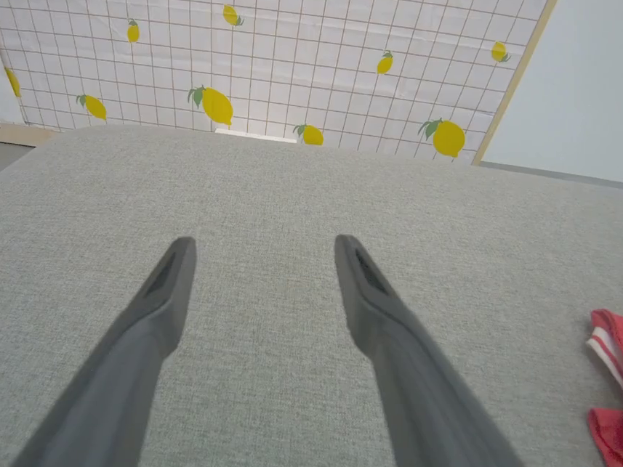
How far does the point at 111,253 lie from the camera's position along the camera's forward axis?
239 mm

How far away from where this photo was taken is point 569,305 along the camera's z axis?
271 millimetres

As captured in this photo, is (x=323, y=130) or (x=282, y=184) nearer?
(x=282, y=184)

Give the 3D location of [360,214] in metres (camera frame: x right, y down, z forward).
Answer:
(0.041, -0.017, 0.317)

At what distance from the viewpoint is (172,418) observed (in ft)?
0.547

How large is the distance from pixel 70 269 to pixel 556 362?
31.0cm

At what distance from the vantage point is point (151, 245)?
0.250 m

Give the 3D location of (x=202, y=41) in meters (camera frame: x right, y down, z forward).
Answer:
(-0.252, -0.450, 0.783)

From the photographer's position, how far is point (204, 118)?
2.951 ft

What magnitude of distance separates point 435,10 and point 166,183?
730 millimetres

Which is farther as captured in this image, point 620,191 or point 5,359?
point 620,191

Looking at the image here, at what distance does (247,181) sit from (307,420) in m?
0.218

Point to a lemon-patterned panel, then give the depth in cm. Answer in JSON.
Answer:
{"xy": [259, 46], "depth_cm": 79.8}

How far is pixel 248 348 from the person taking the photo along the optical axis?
20.2cm

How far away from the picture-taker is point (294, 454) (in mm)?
168

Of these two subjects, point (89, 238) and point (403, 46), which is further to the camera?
point (403, 46)

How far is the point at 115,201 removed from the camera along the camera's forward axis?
285 millimetres

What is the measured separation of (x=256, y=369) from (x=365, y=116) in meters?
0.817
